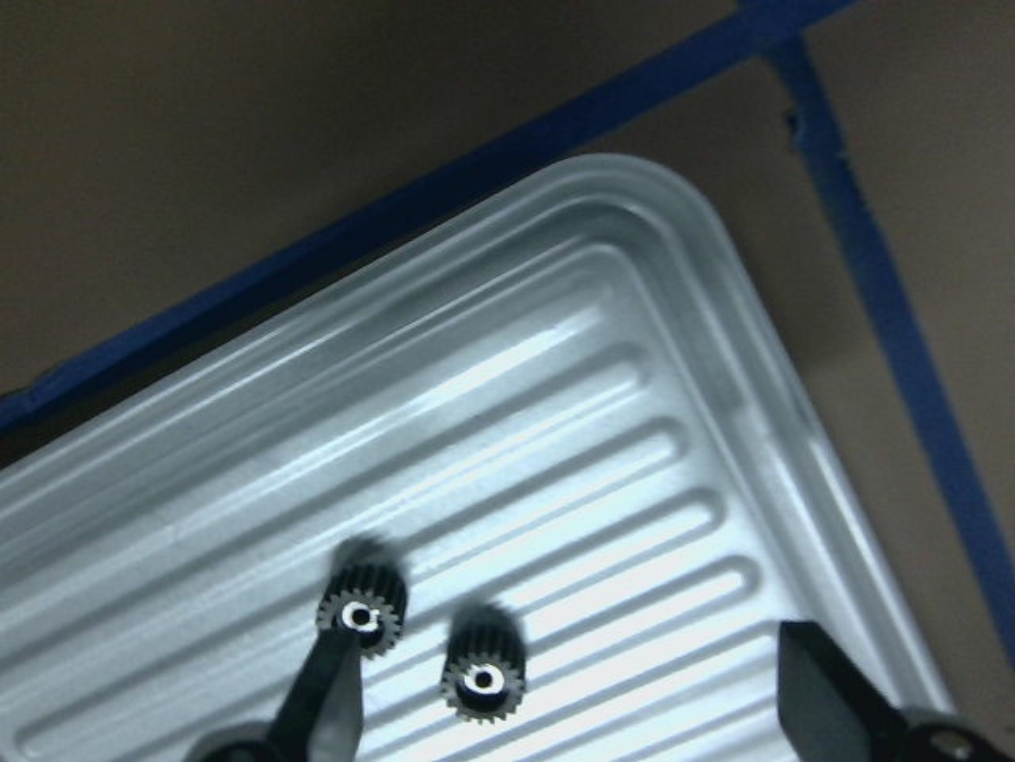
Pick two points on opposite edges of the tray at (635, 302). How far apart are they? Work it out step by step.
Real size ~ 19.7 cm
Edge pixels: (29, 457), (836, 457)
Size in pixels = 836 - 29 = 807 px
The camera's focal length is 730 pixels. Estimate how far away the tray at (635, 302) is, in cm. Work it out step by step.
Distance from the camera = focal length * real size / size in pixels = 730 * 19.7 / 807 = 17.8 cm
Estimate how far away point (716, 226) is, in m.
0.161
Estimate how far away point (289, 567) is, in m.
0.189
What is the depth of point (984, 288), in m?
0.168
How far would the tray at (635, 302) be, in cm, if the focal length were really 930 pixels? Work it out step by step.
Distance from the camera = focal length * real size / size in pixels = 930 * 19.7 / 807 = 22.7 cm
